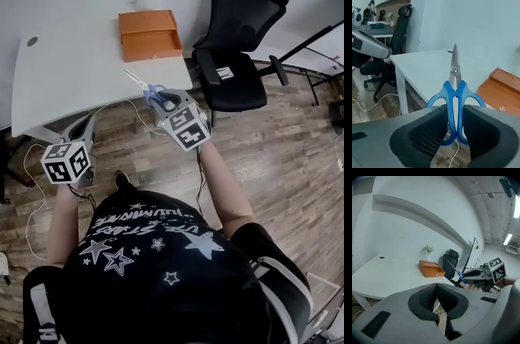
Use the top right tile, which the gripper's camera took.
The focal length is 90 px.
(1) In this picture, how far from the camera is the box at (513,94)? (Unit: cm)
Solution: About 35.5 cm.
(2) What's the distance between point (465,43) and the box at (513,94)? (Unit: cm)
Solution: I get 58.6 cm.
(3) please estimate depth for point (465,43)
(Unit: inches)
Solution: I'd estimate 29.6 in.
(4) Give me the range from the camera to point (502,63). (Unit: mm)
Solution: About 583 mm.
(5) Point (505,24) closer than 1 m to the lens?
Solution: Yes.
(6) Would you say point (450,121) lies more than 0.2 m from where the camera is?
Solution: No.
